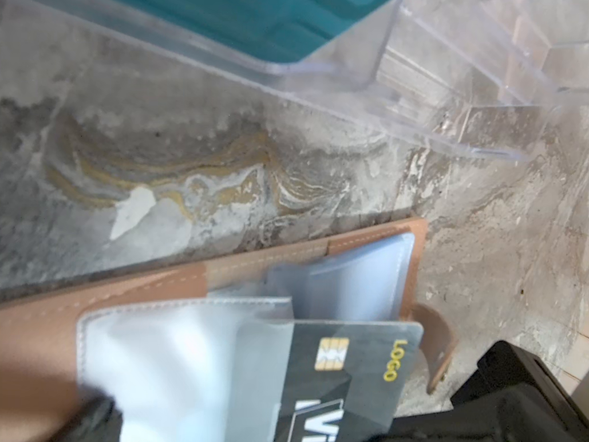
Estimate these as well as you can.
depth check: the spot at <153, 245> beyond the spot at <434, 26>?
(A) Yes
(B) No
(B)
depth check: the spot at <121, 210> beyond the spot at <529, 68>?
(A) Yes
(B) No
(B)
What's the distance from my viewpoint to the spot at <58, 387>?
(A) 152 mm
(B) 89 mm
(B)
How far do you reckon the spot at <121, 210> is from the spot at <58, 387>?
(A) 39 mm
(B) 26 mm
(A)
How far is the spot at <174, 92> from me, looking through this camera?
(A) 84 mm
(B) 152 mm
(A)
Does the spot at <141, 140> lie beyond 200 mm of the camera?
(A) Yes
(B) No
(B)
